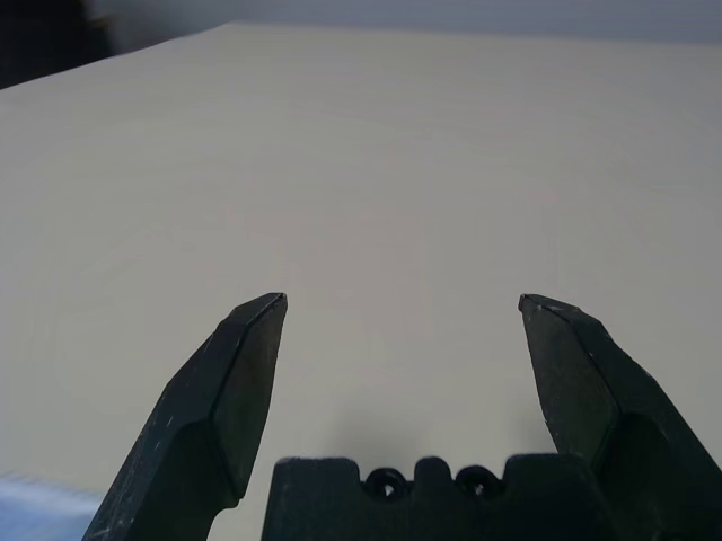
> ok so the spot at pixel x=358, y=180 and the spot at pixel x=429, y=319, which one is further away from the camera in this shot
A: the spot at pixel x=358, y=180
B: the spot at pixel x=429, y=319
A
> Roughly how far is the spot at pixel x=556, y=215 from the spot at pixel x=358, y=180 in the actual scene?
A: 0.145 m
B: 0.952 m
C: 0.271 m
D: 0.508 m
A
> At what distance from the camera does the spot at pixel x=500, y=371 appear?
A: 0.191 m
B: 0.396 m
C: 0.822 m
A
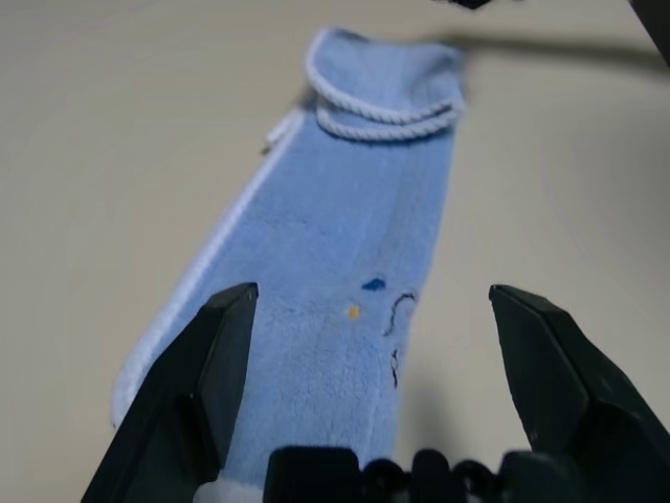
> ok so the spot at pixel x=603, y=183 and the spot at pixel x=201, y=95, which one is further away from the camera in this shot
A: the spot at pixel x=201, y=95
B: the spot at pixel x=603, y=183
A
> Roughly how far is the spot at pixel x=237, y=234 from the spot at pixel x=603, y=183 in the actual scene?
A: 0.146 m
B: 0.224 m
B
> At what distance from the camera does the spot at pixel x=548, y=177 appear?
A: 0.568 m
B: 0.260 m
B
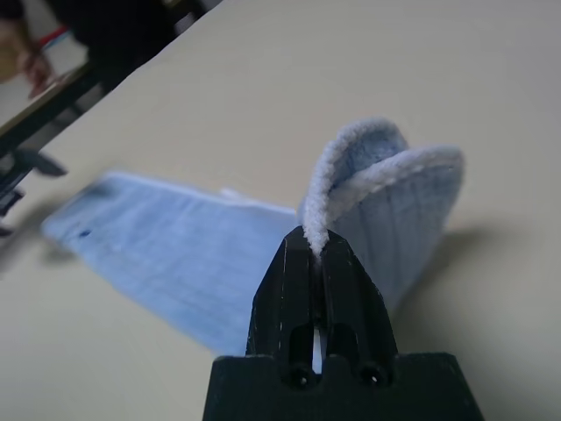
> ok so the spot at pixel x=390, y=15 and the spot at pixel x=505, y=39, which one is further away from the camera in this shot
A: the spot at pixel x=390, y=15
B: the spot at pixel x=505, y=39
A
> Roughly how far is the spot at pixel x=542, y=289 from the spot at pixel x=29, y=114 in the actual scene?
A: 1.364 m
B: 4.163 m
C: 2.383 m
A
> At what distance from the camera does the spot at pixel x=182, y=286 appear?
A: 0.255 m
B: 0.488 m
C: 0.070 m
D: 0.133 m
A
